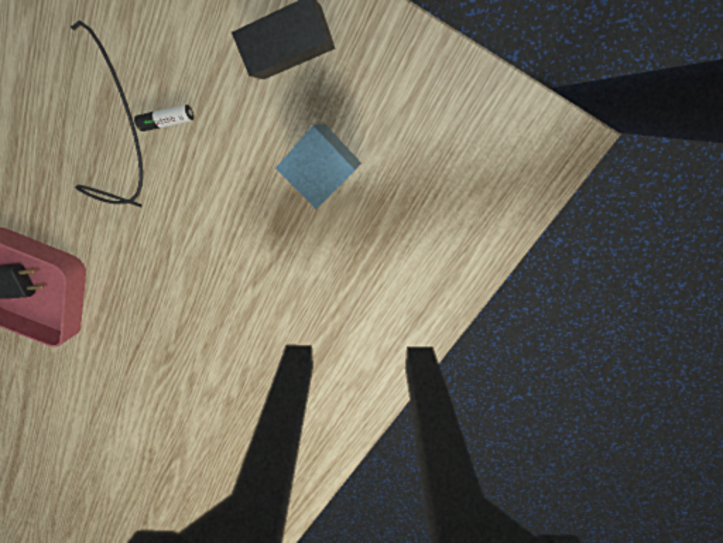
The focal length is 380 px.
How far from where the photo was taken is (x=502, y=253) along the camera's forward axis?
1.168 feet

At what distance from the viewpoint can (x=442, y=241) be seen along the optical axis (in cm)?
35.8

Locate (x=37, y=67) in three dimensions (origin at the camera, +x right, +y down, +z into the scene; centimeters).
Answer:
(-29.0, -18.3, 33.7)

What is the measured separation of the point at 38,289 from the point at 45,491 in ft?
1.230

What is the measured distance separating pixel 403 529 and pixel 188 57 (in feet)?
6.738

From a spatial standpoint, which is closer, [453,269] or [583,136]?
[583,136]

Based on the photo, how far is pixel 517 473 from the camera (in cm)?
156.3

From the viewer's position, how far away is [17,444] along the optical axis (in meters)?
0.547

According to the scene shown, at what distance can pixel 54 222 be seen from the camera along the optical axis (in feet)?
1.302

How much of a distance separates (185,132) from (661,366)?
1.601 m

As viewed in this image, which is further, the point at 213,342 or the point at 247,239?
the point at 213,342

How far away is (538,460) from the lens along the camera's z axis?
152.4 cm

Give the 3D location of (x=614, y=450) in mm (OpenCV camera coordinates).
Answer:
(985, 694, 1462)

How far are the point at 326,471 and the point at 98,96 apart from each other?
489 mm

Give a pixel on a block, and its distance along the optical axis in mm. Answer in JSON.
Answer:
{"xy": [318, 164], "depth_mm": 297}

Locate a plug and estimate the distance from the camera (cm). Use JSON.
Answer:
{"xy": [16, 282], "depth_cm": 40.9}

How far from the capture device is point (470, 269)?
36.5cm

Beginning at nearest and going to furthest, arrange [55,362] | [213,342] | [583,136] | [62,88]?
[583,136], [62,88], [213,342], [55,362]

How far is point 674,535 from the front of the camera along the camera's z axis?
1601 mm

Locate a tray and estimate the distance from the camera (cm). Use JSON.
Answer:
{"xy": [45, 300], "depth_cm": 43.5}

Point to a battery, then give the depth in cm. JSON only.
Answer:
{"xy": [164, 118], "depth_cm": 32.8}
